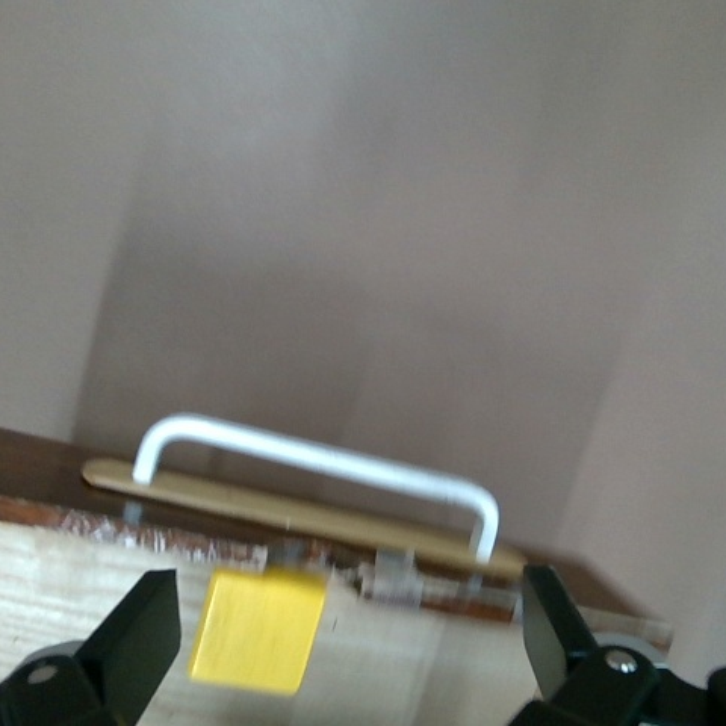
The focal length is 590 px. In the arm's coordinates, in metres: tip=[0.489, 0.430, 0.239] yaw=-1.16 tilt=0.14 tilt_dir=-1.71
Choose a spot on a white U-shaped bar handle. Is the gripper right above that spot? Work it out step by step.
White U-shaped bar handle: pixel (377, 472)
Going straight down, the gripper lands at: (336, 461)
Offset right in the image ≈ 0.018 m
Offset up in the image ≈ -0.007 m
Image right, in the arm's axes = (cos(yaw), sin(yaw)) = (cos(-1.16), sin(-1.16)) = (0.399, -0.917)
Image up, in the arm's axes = (-sin(yaw), cos(yaw)) = (0.917, 0.399)
Move = offset right · image right + offset up · image up = 0.018 · (0.399, -0.917) + (-0.007) · (0.917, 0.399) = (0.001, -0.019) m
New position = tip + move = (0.489, 0.430) + (0.001, -0.019) = (0.490, 0.411) m
Distance to move = √(0.001² + (-0.019)²) = 0.019 m
Lined up (within 0.02 m)? 0.019 < 0.02, so yes
